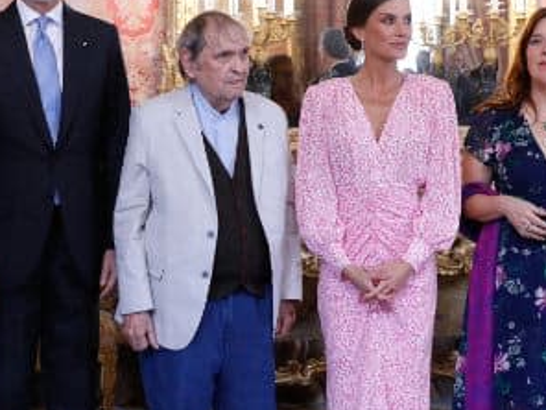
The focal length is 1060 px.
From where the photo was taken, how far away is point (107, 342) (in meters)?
4.16

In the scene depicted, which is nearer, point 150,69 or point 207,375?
point 207,375

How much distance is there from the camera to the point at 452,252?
4536mm

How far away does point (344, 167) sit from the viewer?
2642mm

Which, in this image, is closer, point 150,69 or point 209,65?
point 209,65

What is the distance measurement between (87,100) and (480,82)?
251 cm

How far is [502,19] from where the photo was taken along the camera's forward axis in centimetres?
475

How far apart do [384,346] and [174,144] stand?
0.71 meters

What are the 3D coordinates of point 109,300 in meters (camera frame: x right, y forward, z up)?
(-0.67, 4.29, -0.39)

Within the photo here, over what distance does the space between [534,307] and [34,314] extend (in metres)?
1.25

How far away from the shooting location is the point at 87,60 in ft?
8.61

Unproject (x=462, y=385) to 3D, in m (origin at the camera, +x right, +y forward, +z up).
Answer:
(0.48, 2.81, -0.46)

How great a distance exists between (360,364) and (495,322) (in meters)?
0.39

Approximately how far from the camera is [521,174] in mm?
2780

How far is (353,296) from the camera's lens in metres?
2.64

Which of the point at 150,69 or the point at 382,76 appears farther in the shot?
the point at 150,69

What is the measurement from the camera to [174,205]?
2.46 metres

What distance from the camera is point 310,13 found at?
180 inches

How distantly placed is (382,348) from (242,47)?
0.81 metres

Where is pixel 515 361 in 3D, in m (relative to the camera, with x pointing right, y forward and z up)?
(0.60, 2.75, -0.39)

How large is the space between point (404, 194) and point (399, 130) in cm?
16
